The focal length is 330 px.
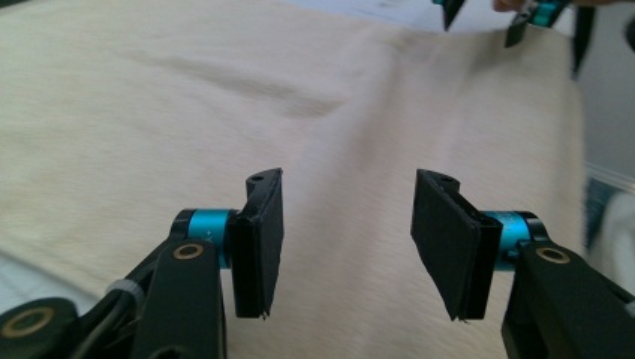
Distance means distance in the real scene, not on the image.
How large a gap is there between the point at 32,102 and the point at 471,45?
0.396m

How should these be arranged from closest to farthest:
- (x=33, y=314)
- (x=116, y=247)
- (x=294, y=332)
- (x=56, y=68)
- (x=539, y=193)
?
1. (x=33, y=314)
2. (x=294, y=332)
3. (x=116, y=247)
4. (x=539, y=193)
5. (x=56, y=68)

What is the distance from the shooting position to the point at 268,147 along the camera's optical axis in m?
0.218

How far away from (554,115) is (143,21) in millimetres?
399

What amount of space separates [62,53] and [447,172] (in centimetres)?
33.7

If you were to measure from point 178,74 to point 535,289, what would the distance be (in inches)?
11.23

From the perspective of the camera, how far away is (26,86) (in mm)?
249

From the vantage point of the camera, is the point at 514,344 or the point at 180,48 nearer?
the point at 514,344

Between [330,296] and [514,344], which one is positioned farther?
[330,296]

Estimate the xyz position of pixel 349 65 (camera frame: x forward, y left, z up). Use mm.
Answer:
(297, -29, 105)

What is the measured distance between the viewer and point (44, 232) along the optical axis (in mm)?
165

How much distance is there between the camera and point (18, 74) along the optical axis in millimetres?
259

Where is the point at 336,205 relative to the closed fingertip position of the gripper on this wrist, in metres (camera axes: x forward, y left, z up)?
(0.075, -0.001, -0.008)

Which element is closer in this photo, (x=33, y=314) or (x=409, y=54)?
(x=33, y=314)

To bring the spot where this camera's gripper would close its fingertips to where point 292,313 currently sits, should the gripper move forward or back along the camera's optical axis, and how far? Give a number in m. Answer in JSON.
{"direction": "forward", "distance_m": 0.033}

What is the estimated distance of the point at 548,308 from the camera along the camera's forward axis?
5.6cm

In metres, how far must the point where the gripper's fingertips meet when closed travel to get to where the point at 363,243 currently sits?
0.067

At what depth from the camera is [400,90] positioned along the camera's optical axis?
0.275 m

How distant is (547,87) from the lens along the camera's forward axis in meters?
0.296

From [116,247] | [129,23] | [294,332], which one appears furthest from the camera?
[129,23]

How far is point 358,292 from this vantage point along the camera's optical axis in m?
0.154

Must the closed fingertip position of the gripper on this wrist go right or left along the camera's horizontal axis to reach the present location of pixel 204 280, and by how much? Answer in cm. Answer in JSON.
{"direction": "left", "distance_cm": 3.0}

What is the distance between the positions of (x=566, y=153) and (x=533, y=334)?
0.731 ft

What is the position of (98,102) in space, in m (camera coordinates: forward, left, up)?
(0.240, 0.164, 0.058)

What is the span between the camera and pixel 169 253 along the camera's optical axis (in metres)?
0.067

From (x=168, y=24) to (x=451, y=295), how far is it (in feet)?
1.208

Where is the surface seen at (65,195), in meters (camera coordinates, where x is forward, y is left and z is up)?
(0.182, 0.143, -0.009)
